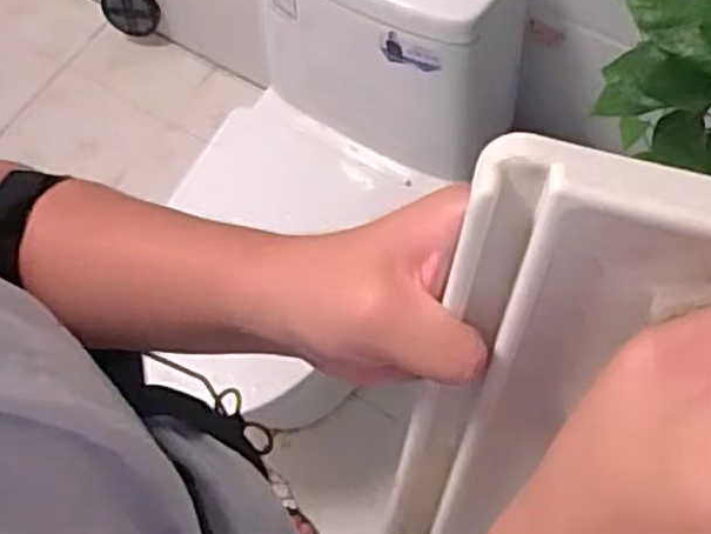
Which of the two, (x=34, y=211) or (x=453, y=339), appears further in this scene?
(x=34, y=211)

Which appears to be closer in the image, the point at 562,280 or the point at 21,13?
the point at 562,280

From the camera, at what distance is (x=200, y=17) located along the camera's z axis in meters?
1.826

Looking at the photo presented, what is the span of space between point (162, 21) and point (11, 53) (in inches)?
14.98

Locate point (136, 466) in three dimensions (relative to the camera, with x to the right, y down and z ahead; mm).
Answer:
(-80, 73, 301)

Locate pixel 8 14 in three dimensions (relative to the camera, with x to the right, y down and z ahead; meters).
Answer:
(-0.830, -0.606, 1.949)

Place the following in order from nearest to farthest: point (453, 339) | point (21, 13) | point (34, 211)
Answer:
point (453, 339), point (34, 211), point (21, 13)

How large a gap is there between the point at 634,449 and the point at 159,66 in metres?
1.898

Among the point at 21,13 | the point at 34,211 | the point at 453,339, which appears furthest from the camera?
the point at 21,13

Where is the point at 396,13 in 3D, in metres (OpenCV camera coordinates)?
(0.051, -0.312, 0.988)

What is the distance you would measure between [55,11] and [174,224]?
71.86 inches

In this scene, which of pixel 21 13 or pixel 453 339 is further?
pixel 21 13

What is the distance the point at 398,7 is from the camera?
983 millimetres

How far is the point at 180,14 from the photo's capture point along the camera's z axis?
183.5 cm

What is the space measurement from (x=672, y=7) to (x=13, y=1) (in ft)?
6.060

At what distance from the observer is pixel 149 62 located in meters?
1.956

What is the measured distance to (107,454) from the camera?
0.287 m

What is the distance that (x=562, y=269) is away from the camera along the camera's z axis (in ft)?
0.854

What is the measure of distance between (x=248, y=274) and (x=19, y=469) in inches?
4.18

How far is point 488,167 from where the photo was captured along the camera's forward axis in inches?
9.58

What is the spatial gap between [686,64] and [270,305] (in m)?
0.327

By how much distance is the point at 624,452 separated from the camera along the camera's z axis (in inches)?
8.59

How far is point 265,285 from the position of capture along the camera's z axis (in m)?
0.305
